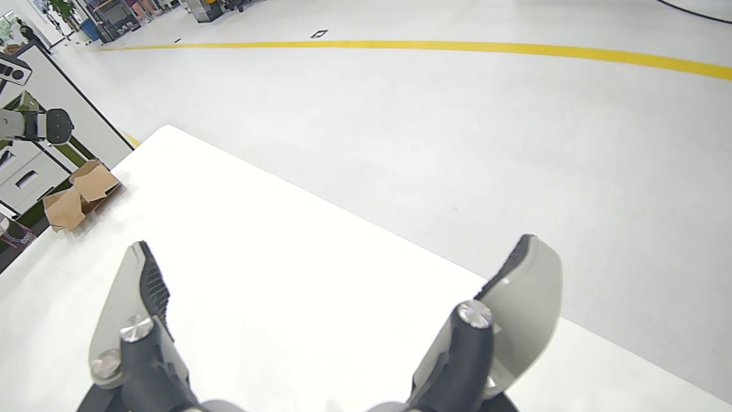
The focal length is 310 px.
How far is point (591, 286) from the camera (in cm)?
75.8
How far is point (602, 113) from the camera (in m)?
1.060
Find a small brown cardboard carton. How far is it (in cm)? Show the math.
Pixel: (93, 182)
Edge pixels: (49, 222), (107, 169)
Apparent size = √((107 - 49)² + (222 - 169)²) = 79 px
Actual size ≈ 14.8 cm
Distance = focal length × actual size / apparent size = 310 × 14.8 / 79 = 58.1 cm
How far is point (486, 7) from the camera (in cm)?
173.4
